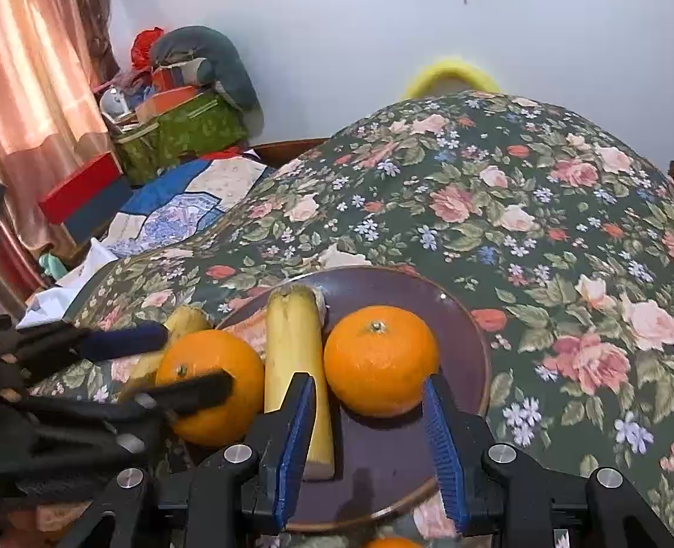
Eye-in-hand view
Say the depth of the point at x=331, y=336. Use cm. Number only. 19.8
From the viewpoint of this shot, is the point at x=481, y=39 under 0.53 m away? nope
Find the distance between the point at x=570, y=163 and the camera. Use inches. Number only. 14.6
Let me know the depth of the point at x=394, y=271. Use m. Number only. 0.272
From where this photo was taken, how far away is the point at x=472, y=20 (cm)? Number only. 98.2
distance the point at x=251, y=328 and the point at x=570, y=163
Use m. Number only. 0.406
